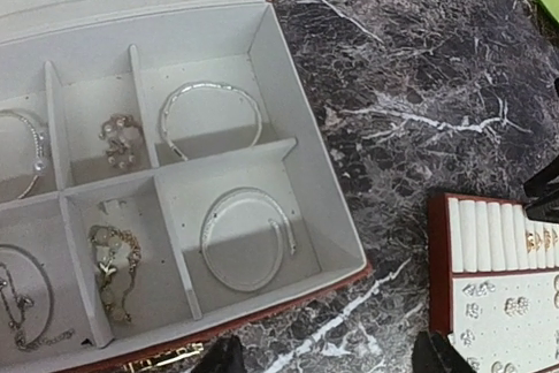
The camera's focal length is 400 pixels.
If the image were rotated by four quarter turns, would the cream insert tray at <74, 65> sit on the left or right?
(A) left
(B) right
=> A
Is a rightward sweep from the image centre the one that risks meeting the cream insert tray at <74, 65>?
(A) yes
(B) no
=> B
With the picture turned half a revolution, where would the jewelry at <186, 88> lie relative to the gripper, left or right?
(A) right
(B) left
=> A
